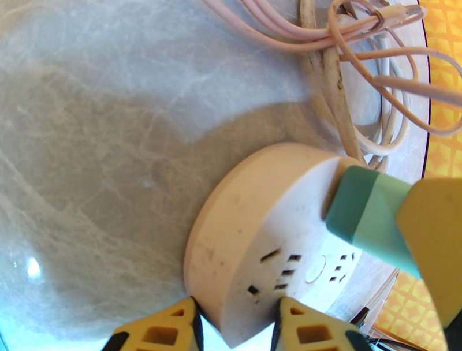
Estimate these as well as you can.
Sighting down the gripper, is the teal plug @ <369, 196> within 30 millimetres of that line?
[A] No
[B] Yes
[A] No
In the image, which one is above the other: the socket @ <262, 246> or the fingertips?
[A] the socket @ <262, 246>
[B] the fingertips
[A] the socket @ <262, 246>
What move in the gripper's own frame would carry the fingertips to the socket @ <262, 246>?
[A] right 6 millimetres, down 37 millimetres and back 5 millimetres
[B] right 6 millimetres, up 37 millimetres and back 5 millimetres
[B] right 6 millimetres, up 37 millimetres and back 5 millimetres
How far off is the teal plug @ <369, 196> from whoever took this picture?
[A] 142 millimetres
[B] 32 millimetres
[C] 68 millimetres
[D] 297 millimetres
[C] 68 millimetres
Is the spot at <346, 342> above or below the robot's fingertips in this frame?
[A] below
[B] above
[A] below
